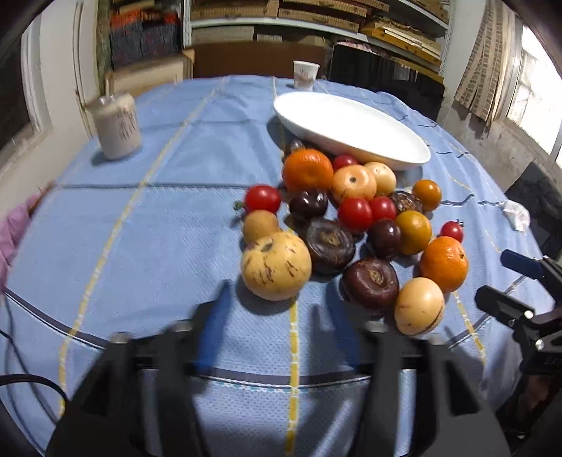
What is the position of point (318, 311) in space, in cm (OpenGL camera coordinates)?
(2.6, -5.1, -13.1)

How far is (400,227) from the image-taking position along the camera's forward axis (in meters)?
0.153

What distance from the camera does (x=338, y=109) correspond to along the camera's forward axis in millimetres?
361

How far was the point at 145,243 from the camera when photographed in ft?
0.495

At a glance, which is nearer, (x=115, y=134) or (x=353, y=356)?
(x=353, y=356)

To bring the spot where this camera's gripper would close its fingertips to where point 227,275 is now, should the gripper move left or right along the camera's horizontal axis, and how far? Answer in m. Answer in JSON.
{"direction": "left", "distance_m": 0.033}

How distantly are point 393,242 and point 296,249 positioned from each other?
7.9 centimetres

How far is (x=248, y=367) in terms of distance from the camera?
0.337 feet

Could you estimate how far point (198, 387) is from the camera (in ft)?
0.296

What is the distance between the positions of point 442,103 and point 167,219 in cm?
206.9

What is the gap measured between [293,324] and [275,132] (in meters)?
0.260

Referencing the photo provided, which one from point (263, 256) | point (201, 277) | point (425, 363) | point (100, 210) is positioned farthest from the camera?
point (100, 210)

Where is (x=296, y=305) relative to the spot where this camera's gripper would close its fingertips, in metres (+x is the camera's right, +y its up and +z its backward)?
(0.012, -0.012, -0.002)

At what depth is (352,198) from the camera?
167 mm

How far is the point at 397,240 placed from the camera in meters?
0.143

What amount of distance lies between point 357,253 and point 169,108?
441 mm

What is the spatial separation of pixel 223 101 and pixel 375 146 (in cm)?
31.2

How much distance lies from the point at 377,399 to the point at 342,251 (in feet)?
0.354

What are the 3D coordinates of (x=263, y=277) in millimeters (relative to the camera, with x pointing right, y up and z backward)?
(-7, -24, -111)

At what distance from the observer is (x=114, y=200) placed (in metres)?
0.179

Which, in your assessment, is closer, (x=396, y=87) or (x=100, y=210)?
(x=100, y=210)

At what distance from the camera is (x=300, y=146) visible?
228 mm

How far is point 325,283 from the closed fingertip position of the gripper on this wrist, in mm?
36

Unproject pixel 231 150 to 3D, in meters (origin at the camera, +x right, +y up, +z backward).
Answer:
(-0.056, 0.100, -0.249)

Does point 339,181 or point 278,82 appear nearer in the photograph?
point 339,181

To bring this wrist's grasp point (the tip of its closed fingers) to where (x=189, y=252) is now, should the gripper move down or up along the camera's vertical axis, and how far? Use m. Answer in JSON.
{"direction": "up", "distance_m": 0.020}

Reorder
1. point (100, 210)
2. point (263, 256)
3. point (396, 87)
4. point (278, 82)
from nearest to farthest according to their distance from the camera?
point (263, 256)
point (100, 210)
point (278, 82)
point (396, 87)
